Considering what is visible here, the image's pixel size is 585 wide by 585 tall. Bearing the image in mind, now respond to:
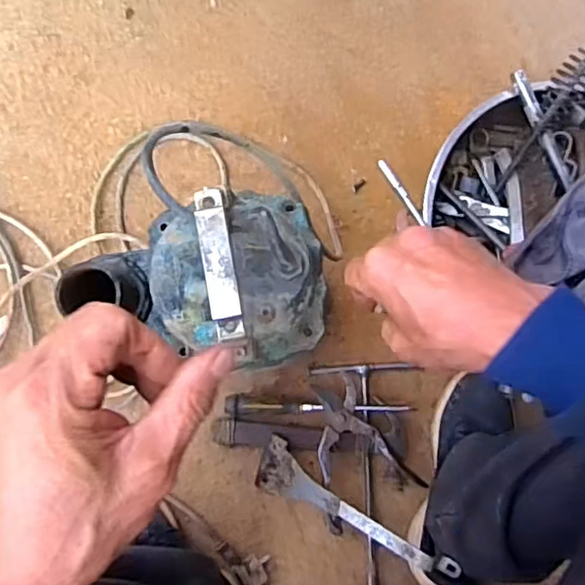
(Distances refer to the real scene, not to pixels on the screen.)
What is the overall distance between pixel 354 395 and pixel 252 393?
0.140 meters

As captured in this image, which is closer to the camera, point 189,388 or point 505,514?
point 189,388

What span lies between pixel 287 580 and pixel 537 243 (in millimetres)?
549

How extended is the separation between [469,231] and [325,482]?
1.227 ft

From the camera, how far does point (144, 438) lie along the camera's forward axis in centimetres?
27.6

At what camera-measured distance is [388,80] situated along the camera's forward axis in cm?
89.5

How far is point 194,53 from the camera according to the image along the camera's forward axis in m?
0.906

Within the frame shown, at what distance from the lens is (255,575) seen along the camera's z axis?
807mm

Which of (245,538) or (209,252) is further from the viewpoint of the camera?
(245,538)

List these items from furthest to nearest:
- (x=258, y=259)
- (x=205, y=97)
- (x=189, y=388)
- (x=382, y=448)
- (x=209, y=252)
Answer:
(x=205, y=97), (x=382, y=448), (x=258, y=259), (x=209, y=252), (x=189, y=388)

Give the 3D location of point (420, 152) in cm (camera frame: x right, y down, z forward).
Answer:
(18.5, -20.1, 89.7)

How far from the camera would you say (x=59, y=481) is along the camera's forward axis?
0.257 m

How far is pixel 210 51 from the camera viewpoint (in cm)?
90.5

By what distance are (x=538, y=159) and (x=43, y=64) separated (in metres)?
0.689

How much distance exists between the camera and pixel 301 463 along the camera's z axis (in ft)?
2.753

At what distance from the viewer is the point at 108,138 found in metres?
0.903

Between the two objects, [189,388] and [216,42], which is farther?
[216,42]

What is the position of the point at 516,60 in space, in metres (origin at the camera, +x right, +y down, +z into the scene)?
(0.332, -0.342, 0.918)

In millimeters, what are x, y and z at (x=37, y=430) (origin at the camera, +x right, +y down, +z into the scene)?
(-102, 55, 253)

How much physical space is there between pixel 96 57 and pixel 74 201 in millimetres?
209

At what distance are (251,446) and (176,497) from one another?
0.123 meters

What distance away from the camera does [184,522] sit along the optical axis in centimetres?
84.1

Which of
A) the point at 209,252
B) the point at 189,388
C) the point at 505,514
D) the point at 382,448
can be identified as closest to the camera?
the point at 189,388
